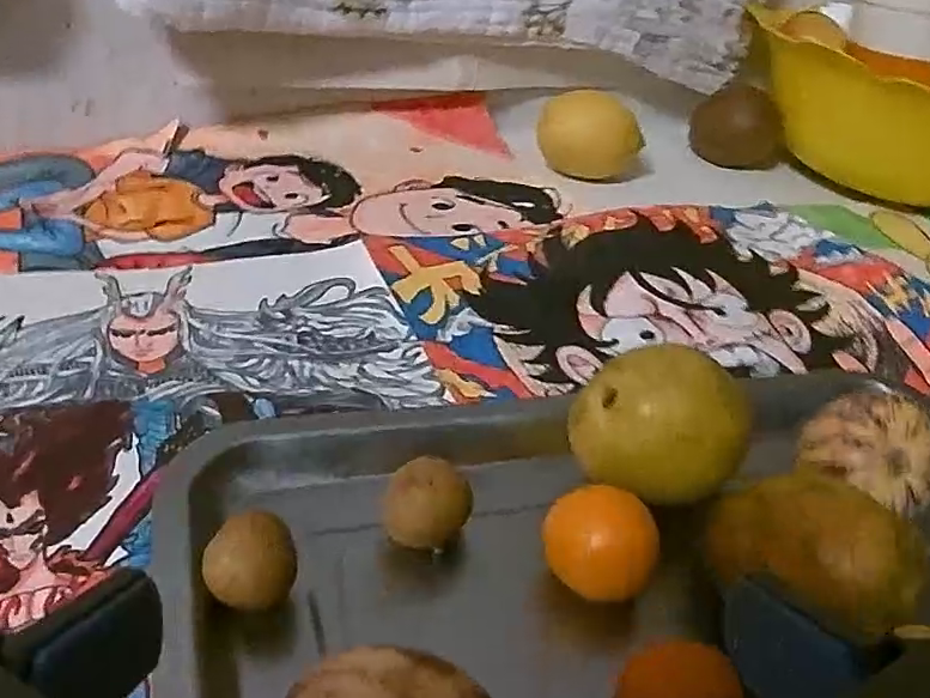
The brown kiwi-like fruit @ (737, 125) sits 56.2 centimeters from the camera.
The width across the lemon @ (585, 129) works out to 6.3 centimeters.
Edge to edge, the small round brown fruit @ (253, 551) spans 2.6 centimeters.
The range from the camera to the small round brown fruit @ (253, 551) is 23.4 centimeters.
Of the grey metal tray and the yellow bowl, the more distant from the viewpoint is the yellow bowl.
